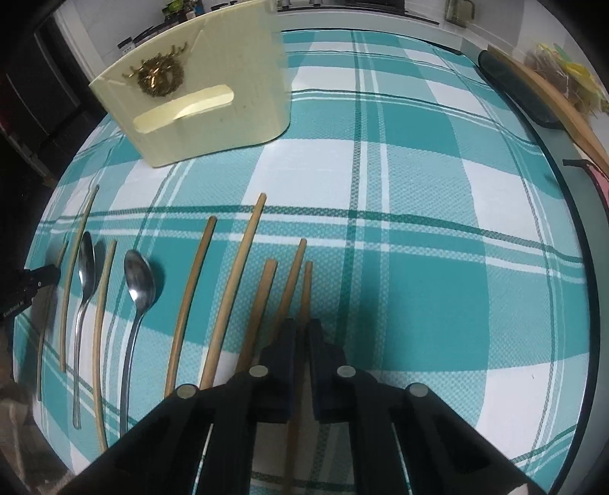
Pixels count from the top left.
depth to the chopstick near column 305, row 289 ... 14 cm
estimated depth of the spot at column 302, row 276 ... 14 cm
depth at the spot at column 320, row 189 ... 16 cm
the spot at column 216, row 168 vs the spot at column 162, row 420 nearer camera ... the spot at column 162, row 420
